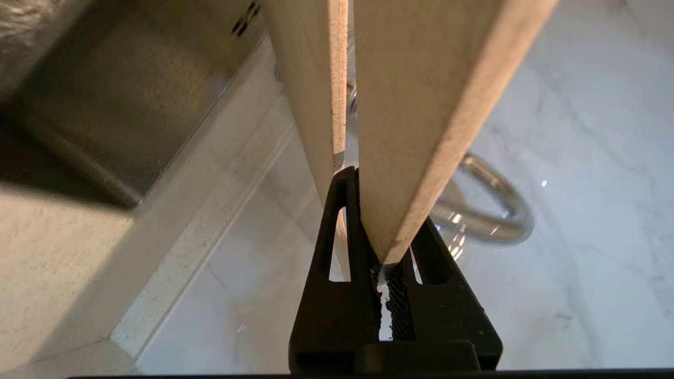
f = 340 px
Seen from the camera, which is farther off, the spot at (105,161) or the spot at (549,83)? the spot at (549,83)
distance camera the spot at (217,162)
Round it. approximately 42cm
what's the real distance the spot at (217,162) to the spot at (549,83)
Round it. approximately 47cm
